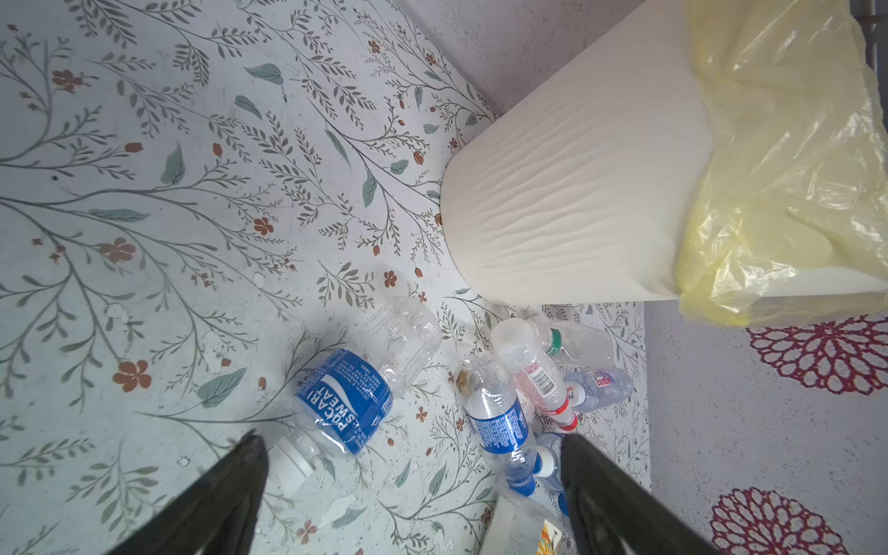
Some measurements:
Find the blue-labelled bottle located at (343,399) in the camera frame (x forward, y left, z up) and report its coordinates in centimeters.
(21.6, 5.1, -8.1)

Work out the vector from the gripper's fingertips to the green label, giving x, y, z in centimeters along the camera axes x forward, y left, z up.
(33.6, -19.3, -2.6)

